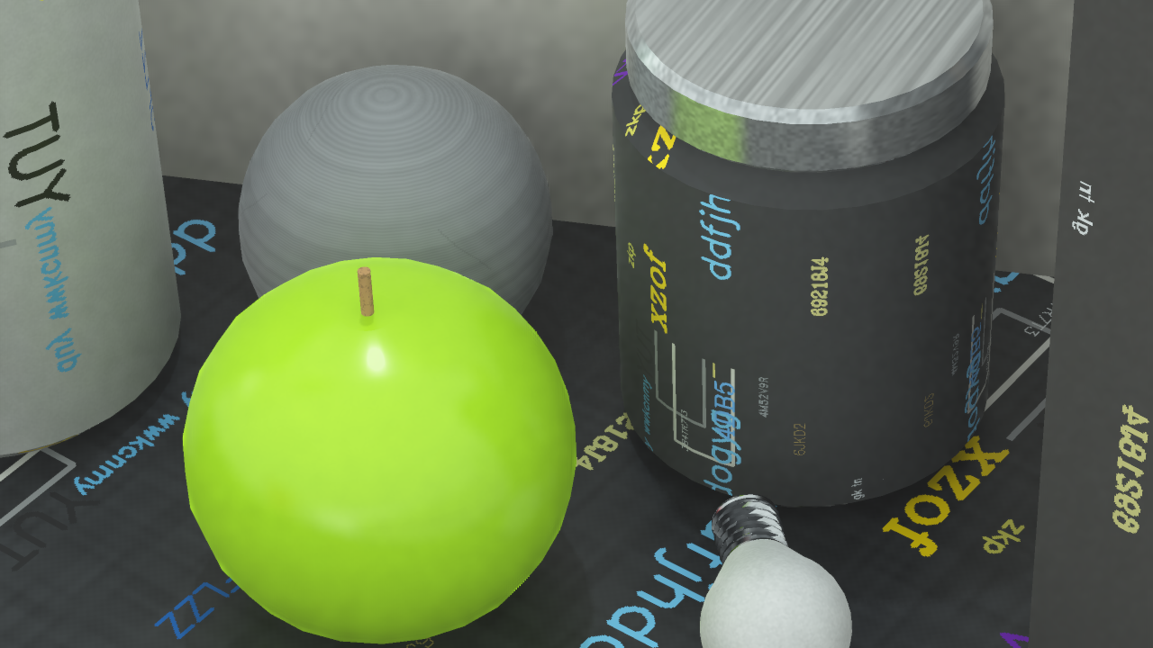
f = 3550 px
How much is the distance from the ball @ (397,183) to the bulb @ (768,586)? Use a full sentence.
The estimated distance from the bulb @ (768,586) to the ball @ (397,183) is 11.8 centimeters.
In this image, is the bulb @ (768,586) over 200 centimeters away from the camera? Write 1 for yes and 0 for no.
0
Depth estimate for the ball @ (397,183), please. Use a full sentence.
Looking through the camera, the ball @ (397,183) is about 72.2 centimeters away.
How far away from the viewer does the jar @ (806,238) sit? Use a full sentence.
The photo places the jar @ (806,238) at a depth of 67.8 centimeters.
